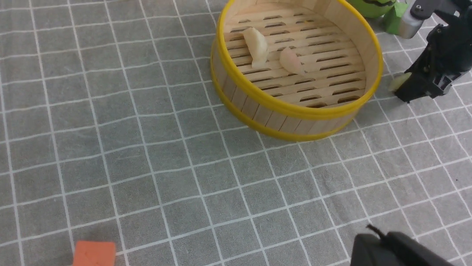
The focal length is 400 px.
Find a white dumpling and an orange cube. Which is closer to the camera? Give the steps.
White dumpling: pixel (256, 43), depth ≈ 52.7 cm
Orange cube: pixel (94, 253), depth ≈ 38.6 cm
Depths: 38.6 < 52.7
Closer: orange cube
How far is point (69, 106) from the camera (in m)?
0.483
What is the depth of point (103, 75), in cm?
51.2
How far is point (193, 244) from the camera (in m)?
0.444
